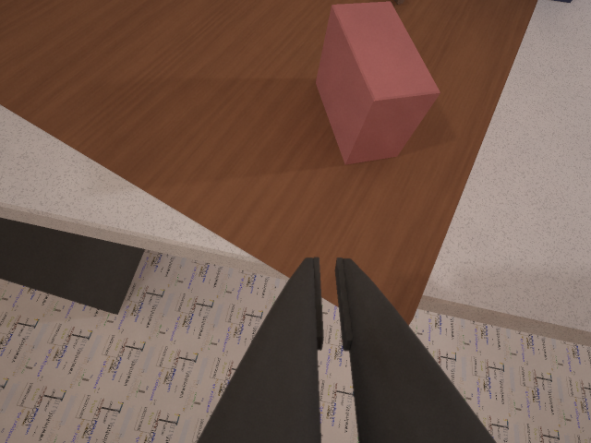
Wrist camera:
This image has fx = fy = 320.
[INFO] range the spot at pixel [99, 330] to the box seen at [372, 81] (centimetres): 111.6
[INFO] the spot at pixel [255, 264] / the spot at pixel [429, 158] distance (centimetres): 14.4
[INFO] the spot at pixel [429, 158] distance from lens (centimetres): 22.5
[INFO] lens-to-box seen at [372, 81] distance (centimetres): 16.5
